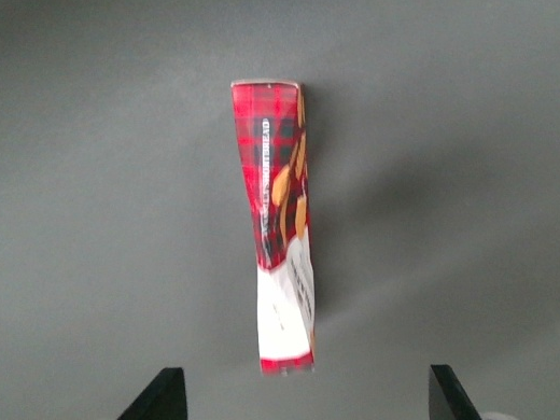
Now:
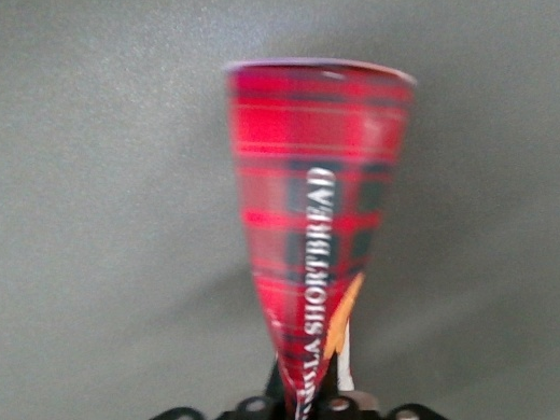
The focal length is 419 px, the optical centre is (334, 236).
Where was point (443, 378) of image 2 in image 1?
[369, 272]
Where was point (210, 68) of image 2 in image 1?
[230, 83]
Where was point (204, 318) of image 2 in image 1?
[224, 226]
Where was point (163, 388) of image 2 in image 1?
[199, 270]
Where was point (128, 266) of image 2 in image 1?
[183, 193]
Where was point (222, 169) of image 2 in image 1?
[235, 138]
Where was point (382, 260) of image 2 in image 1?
[327, 193]
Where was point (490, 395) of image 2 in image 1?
[401, 286]
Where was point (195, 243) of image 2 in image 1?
[220, 180]
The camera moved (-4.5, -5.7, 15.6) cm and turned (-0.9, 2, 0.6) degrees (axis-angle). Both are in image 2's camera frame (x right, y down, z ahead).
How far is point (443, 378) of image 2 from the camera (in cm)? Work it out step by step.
Match in image 1: (369, 272)
Lens distortion: small
With the camera's turn undone = (369, 272) rotated by (0.9, -2, -0.6) degrees = (355, 265)
Shift in y = 265 - 378 = -113 px
Pixels from centre = 265 - 236 = 29 px
Depth = (focal length × move down - pixels from centre × move ahead) / shift = (419 × (-5.7) - 29 × 15.6) / (-113) = (-2388.3 - 452.4) / (-113) = -2840.7 / (-113) = 25.1 cm
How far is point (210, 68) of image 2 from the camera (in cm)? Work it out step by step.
Match in image 1: (230, 83)
Lens distortion: small
With the camera's turn undone = (230, 83) rotated by (0.9, -2, -0.6) degrees = (212, 75)
Shift in y = 75 - 68 = 7 px, too small to triangulate
Depth ≈ 17.9 cm
